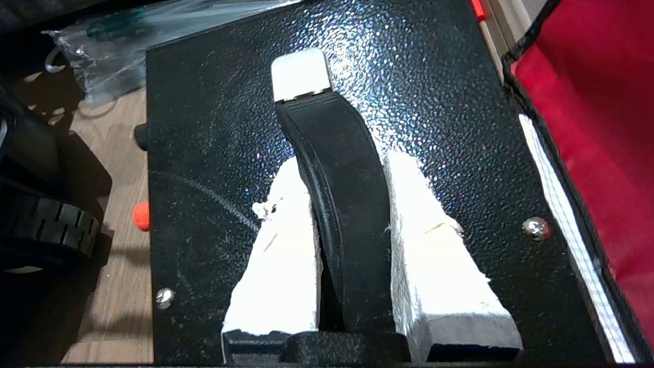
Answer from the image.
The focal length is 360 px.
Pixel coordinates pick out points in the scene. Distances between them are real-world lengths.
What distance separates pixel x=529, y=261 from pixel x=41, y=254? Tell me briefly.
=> Estimated: 49.7 centimeters.
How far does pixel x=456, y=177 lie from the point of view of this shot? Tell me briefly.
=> Somewhere near 13.1 centimeters.
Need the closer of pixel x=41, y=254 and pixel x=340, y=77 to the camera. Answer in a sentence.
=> Pixel x=340, y=77 sits closer.
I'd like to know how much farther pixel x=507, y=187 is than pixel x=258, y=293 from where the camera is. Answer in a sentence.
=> Pixel x=507, y=187 is 4.9 centimeters farther back.
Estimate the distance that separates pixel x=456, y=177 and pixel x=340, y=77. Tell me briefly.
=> 6.0 centimeters
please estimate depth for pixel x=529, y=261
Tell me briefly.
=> Estimated at 12.2 centimeters.
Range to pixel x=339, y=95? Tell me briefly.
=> Looks like 13.6 centimeters.
